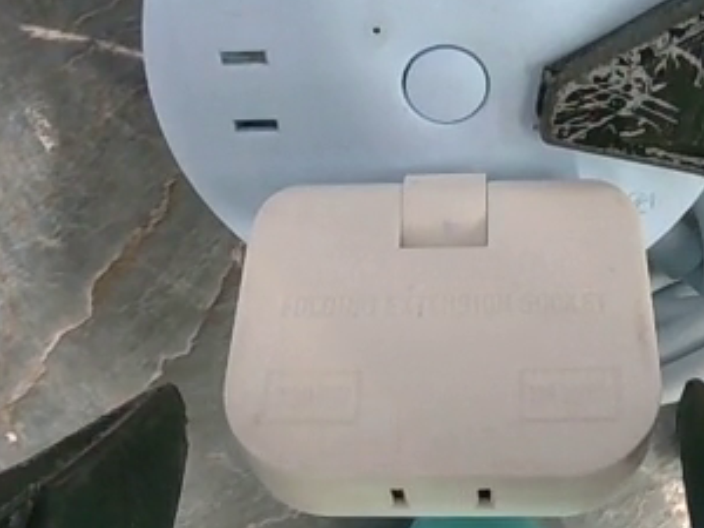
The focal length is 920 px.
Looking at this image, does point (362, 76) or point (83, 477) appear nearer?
point (83, 477)

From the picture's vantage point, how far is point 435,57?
0.152 meters

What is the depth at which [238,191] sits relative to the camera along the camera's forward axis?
170 millimetres

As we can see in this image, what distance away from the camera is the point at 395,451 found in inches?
5.24

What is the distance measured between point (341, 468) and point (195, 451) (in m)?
0.090

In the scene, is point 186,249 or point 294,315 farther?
point 186,249

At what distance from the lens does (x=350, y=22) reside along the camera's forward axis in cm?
15.0

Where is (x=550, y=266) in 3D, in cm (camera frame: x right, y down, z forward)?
(3.2, 0.0, 14.4)

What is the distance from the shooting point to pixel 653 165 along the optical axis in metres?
0.150

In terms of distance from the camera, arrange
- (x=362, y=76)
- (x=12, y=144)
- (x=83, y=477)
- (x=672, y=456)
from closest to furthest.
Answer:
(x=83, y=477), (x=362, y=76), (x=12, y=144), (x=672, y=456)

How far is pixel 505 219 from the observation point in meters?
0.150

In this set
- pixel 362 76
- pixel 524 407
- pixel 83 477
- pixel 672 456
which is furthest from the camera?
pixel 672 456

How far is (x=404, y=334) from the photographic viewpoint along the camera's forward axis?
0.142 metres

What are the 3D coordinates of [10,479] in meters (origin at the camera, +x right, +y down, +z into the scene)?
(-0.038, 0.024, 0.105)

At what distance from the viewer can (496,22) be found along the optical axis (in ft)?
0.484

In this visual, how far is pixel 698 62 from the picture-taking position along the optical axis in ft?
0.445

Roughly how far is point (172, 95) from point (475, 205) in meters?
0.055

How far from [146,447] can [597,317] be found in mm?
69

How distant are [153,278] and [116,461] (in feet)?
0.287

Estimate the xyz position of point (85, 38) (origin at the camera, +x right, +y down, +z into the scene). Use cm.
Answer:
(-5.1, -4.4, 18.6)

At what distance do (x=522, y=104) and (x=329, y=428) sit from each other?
64 mm

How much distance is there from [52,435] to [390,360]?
10.3cm

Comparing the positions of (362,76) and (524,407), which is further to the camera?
(362,76)
